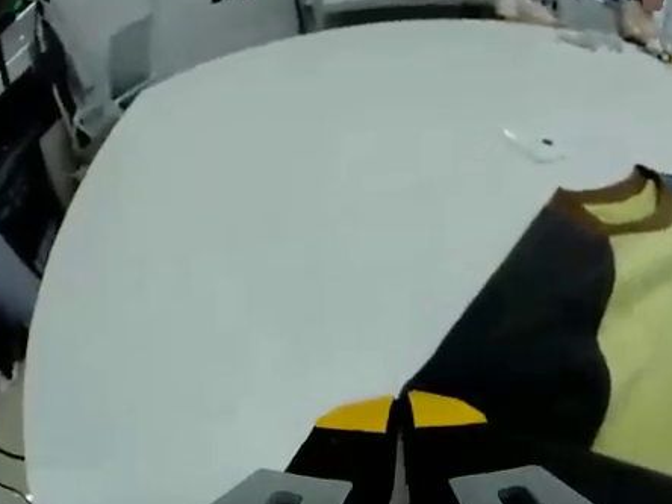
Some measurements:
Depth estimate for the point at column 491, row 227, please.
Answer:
17.6 centimeters
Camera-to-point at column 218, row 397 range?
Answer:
13.7 centimeters
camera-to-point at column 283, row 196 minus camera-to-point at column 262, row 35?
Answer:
-159.9 centimeters
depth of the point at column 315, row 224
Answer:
20.0 centimeters
